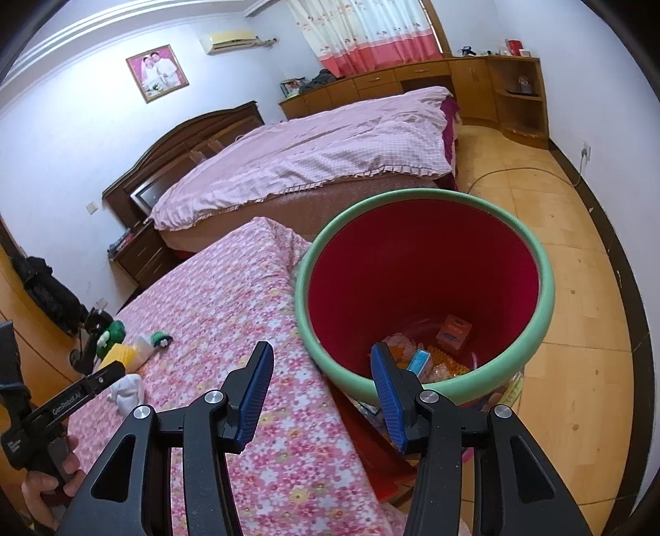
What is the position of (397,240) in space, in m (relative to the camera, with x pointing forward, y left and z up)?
(0.314, -0.094, 0.053)

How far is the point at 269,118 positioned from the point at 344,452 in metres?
3.582

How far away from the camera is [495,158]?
139.4 centimetres

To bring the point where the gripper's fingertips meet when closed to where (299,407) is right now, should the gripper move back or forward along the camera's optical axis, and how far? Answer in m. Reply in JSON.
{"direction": "forward", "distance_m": 0.046}

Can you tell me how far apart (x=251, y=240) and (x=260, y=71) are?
11.633 feet

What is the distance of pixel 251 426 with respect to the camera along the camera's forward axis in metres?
0.076

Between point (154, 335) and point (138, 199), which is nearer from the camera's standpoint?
point (154, 335)

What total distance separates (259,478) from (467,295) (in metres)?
0.341

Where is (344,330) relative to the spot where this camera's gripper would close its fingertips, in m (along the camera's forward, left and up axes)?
(0.191, -0.024, -0.024)

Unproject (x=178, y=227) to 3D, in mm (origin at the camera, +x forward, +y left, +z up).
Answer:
(1400, 919, 345)

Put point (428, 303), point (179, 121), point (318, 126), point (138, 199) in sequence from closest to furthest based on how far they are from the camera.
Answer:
point (428, 303) < point (318, 126) < point (138, 199) < point (179, 121)

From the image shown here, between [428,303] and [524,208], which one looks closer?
[428,303]

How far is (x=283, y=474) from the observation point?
0.451 feet

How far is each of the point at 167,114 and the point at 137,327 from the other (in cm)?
249.5

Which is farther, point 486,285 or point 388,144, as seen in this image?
point 388,144

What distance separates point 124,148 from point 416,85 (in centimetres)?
296.0

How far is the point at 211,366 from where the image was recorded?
0.240 metres

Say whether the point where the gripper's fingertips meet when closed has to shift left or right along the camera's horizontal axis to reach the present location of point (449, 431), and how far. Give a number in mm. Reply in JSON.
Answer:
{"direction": "right", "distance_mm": 35}

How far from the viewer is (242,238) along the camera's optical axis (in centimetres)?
43.7

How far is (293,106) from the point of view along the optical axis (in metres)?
2.850

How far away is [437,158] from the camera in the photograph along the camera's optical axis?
0.589 meters

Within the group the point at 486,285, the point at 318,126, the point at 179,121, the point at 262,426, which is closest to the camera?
the point at 262,426

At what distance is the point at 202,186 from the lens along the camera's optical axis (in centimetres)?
149.5

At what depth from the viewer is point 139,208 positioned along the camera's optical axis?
5.369 ft

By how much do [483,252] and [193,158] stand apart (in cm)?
254.2

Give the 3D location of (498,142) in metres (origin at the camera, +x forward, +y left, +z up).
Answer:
(1.570, -1.500, 1.203)

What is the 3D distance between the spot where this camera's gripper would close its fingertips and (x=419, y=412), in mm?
65
